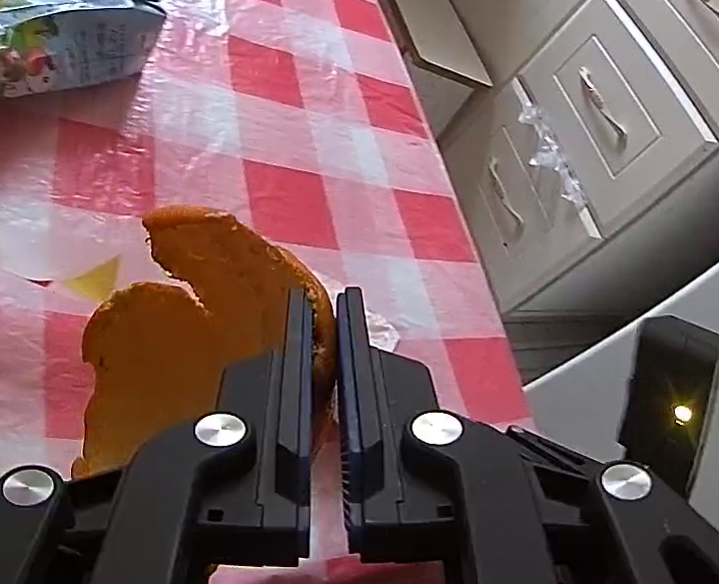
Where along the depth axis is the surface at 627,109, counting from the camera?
Depth: 32.0 in.
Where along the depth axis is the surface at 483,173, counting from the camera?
Depth: 41.2 in.
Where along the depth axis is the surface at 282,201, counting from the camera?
Depth: 13.7 in.
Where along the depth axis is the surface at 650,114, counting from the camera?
Depth: 30.8 in.
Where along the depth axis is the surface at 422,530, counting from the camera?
Depth: 2.8 in.
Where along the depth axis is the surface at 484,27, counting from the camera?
Depth: 41.7 in.
